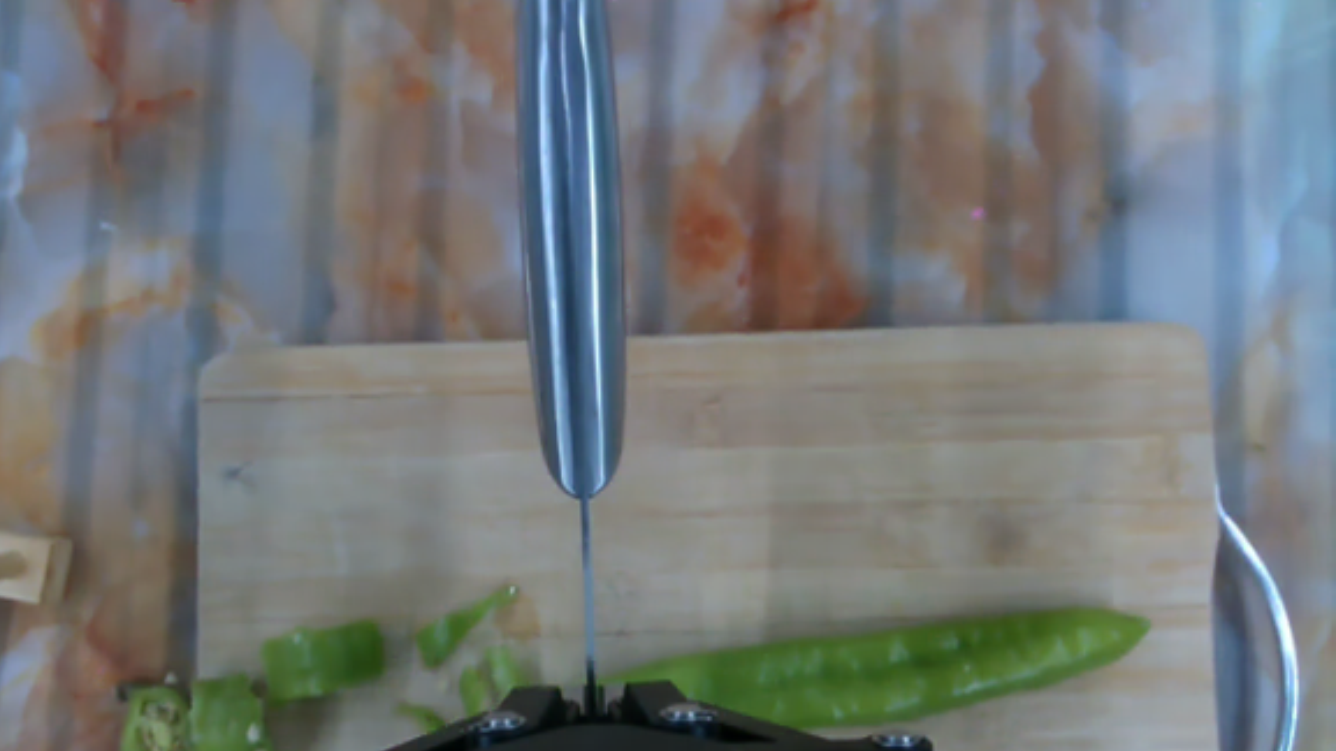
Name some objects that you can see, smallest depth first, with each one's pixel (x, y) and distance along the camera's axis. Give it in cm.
long green pepper: [945, 666]; 32.7 cm
green pepper slice: [300, 664]; 33.8 cm
green pepper slice: [476, 694]; 34.5 cm
green pepper slice: [502, 664]; 34.6 cm
green pepper slice: [437, 640]; 34.8 cm

